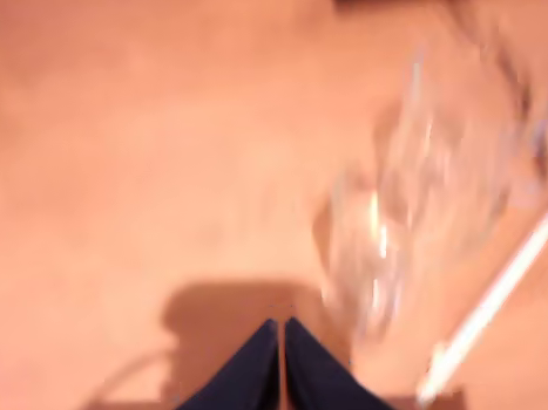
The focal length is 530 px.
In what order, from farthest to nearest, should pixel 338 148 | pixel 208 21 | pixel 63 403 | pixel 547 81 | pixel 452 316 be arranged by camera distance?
pixel 208 21, pixel 547 81, pixel 338 148, pixel 452 316, pixel 63 403

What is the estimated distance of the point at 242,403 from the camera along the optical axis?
0.088 m

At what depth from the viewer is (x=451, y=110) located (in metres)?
0.379

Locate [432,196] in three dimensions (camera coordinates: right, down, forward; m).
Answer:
(0.102, -0.006, 0.344)

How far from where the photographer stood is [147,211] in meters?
0.339

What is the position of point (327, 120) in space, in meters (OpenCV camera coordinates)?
(0.038, -0.060, 0.375)

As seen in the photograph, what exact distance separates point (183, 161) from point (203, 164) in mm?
14

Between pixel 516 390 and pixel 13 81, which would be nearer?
pixel 516 390

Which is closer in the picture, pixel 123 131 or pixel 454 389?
pixel 454 389

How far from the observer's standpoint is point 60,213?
33.8 centimetres

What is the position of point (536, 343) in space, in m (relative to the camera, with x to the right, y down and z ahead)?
(0.146, 0.078, 0.296)

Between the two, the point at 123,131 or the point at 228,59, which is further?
the point at 228,59

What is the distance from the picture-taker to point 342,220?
1.100 feet

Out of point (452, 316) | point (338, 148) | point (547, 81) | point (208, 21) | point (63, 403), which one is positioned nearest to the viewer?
point (63, 403)

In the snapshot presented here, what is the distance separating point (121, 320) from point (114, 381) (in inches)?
1.35

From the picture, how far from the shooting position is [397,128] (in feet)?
1.217

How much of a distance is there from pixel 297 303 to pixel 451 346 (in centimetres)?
8.8

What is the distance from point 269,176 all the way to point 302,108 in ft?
0.204

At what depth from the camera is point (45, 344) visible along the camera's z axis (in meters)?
0.296

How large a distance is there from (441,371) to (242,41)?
0.277 meters

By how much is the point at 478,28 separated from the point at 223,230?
257mm

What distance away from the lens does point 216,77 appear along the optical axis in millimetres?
396

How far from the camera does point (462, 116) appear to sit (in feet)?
1.232
